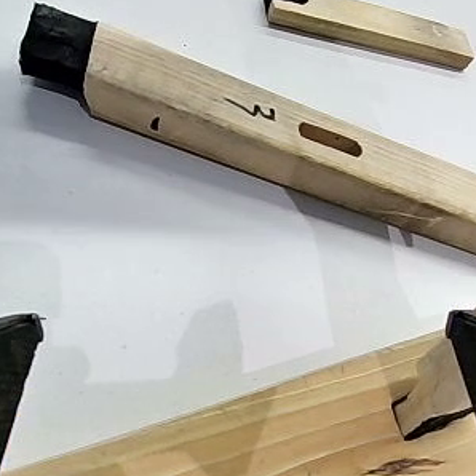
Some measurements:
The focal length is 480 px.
Would a 1.2 centimeters slot accommodate the black cap widthwise?
no
